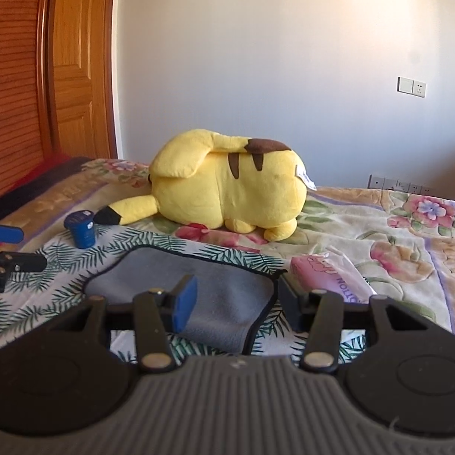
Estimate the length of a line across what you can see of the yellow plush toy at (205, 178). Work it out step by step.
Real size ~ 21.8 cm
Opposite edges: (201, 223), (211, 131)
Size in pixels = sqrt((211 - 201)**2 + (223 - 131)**2) = 93 px
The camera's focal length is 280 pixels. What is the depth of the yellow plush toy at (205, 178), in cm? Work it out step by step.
Depth = focal length * real size / size in pixels = 280 * 21.8 / 93 = 65.6 cm
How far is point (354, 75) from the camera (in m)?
1.27
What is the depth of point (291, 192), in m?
0.59
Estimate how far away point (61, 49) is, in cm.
115.5
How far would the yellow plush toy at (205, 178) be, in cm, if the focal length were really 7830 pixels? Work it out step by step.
Depth = focal length * real size / size in pixels = 7830 * 21.8 / 93 = 1835.4 cm
